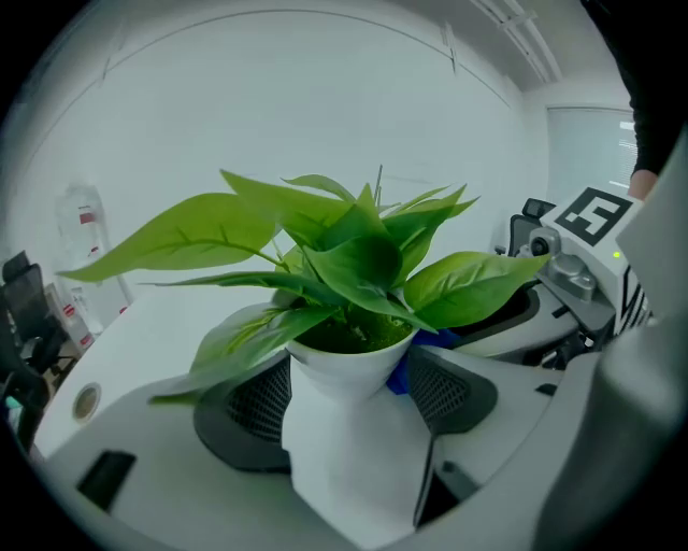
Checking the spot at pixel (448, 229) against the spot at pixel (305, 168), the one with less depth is the spot at pixel (305, 168).
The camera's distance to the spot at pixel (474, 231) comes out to 110.2 cm.
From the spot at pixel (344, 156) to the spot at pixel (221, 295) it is 88.2 cm.
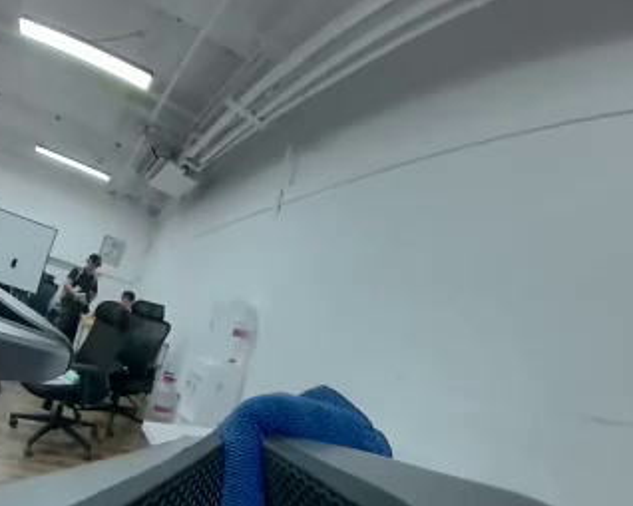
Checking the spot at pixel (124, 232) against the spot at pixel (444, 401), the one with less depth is the spot at pixel (444, 401).
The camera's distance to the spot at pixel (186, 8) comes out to 225.1 cm.
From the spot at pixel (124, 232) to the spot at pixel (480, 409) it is 659.8 cm.
